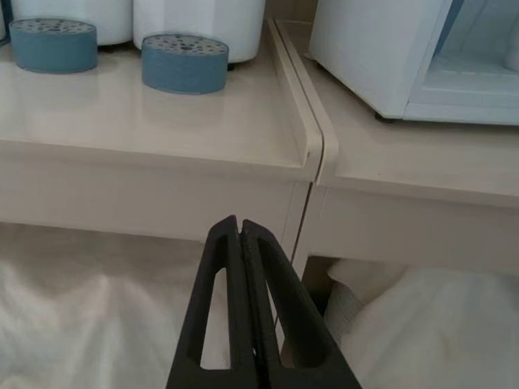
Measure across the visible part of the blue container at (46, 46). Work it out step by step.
True span ≈ 11.4 cm
Edge pixels: (12, 46), (96, 46)
Span in the image = 96 - 12 = 84 px
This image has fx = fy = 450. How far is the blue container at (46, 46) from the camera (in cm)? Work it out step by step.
Distance = focal length * true span / span in the image = 450 * 11.4 / 84 = 61.1 cm
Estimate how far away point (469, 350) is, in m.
0.710
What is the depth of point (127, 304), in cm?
71.6
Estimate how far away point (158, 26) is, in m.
0.666
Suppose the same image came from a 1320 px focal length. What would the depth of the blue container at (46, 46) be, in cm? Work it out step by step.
Distance = focal length * true span / span in the image = 1320 * 11.4 / 84 = 179.1 cm
